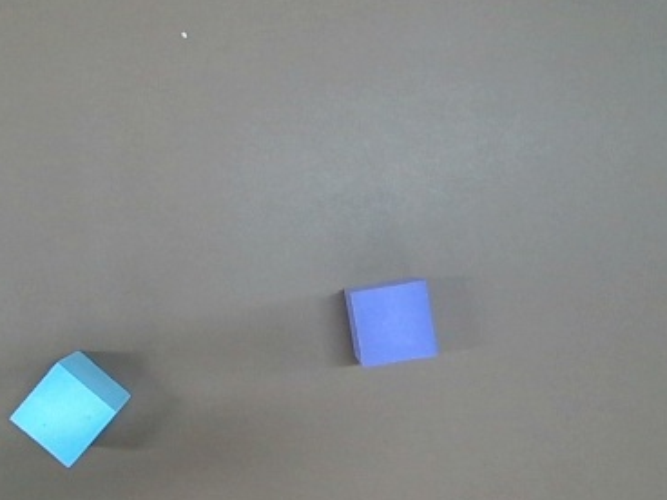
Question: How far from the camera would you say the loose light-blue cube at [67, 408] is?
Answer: I'd say 54.4 cm.

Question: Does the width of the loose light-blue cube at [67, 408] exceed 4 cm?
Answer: yes

